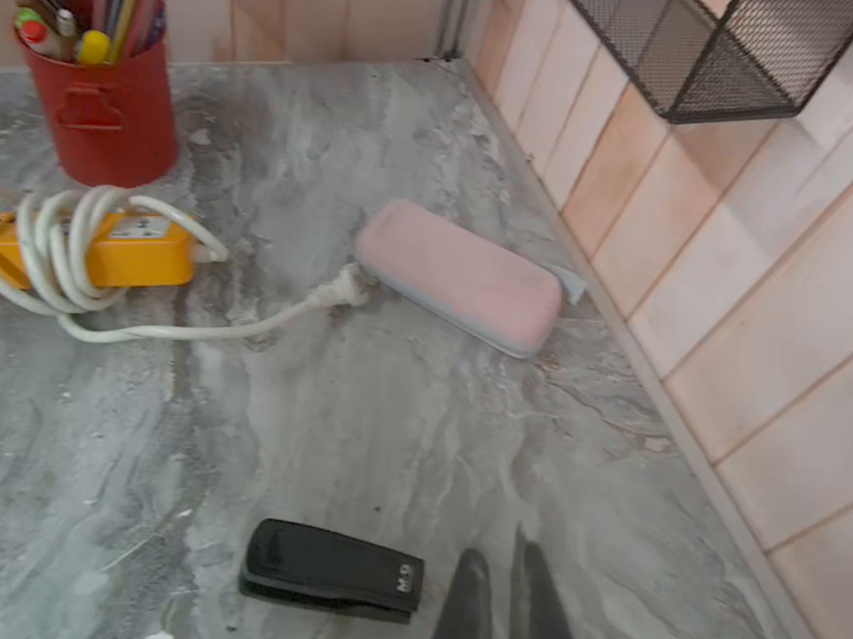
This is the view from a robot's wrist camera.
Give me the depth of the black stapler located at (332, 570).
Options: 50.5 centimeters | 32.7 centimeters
32.7 centimeters
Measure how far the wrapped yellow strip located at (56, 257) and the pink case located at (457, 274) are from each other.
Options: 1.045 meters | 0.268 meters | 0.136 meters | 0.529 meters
0.268 meters
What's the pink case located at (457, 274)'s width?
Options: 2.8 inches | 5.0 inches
2.8 inches
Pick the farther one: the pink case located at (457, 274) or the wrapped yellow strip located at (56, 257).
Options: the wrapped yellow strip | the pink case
the pink case
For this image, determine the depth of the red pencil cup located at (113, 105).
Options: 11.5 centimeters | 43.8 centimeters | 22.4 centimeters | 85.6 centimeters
43.8 centimeters
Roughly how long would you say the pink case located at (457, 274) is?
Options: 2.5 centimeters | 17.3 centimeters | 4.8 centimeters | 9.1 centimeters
17.3 centimeters
